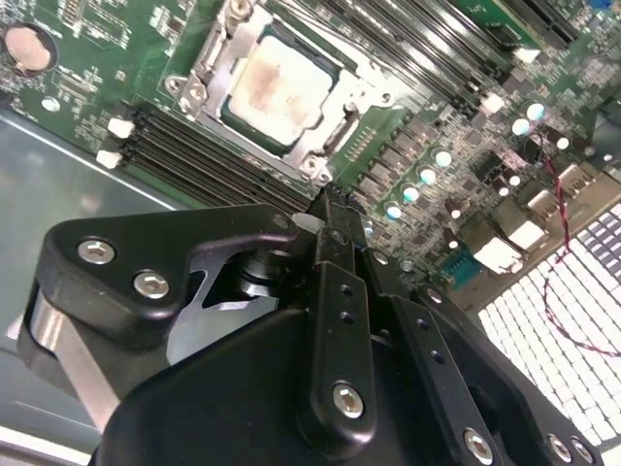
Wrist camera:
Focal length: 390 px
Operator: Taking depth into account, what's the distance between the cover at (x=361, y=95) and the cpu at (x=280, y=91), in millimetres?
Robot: 40 mm
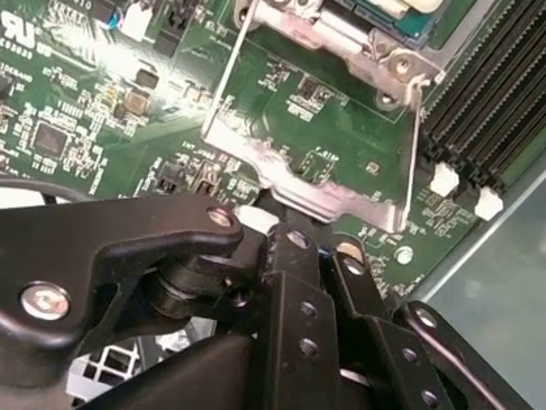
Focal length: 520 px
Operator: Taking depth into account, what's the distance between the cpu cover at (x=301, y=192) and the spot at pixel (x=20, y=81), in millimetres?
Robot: 107 mm
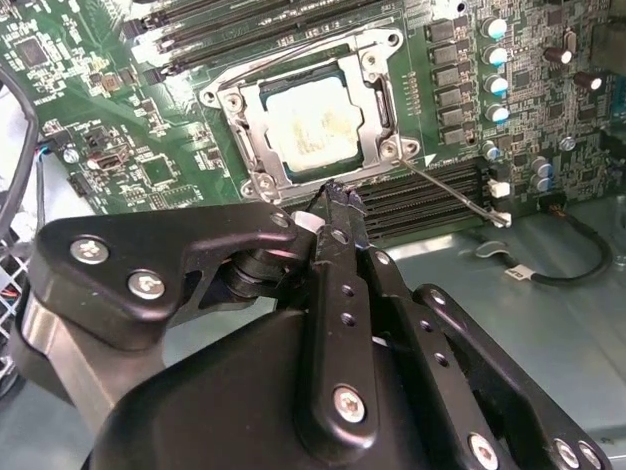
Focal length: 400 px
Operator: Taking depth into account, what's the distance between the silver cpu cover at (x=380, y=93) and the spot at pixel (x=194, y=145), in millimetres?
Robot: 102 mm
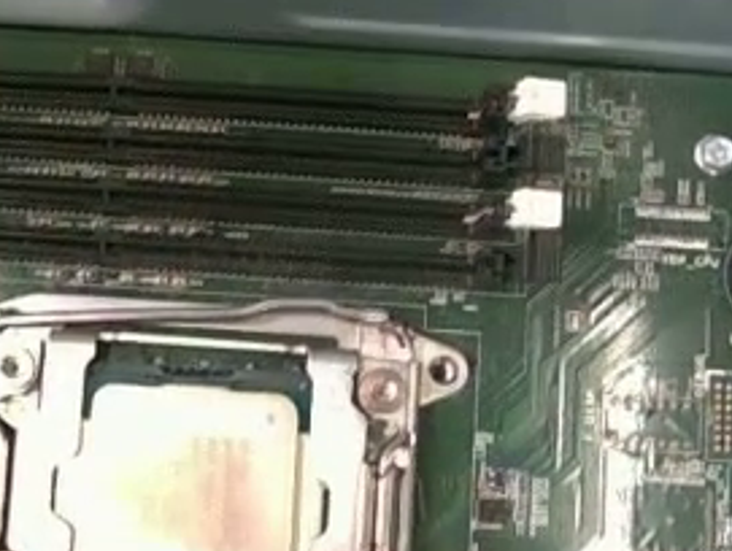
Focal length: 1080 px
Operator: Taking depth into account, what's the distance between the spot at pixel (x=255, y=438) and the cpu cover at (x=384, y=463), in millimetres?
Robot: 25 mm
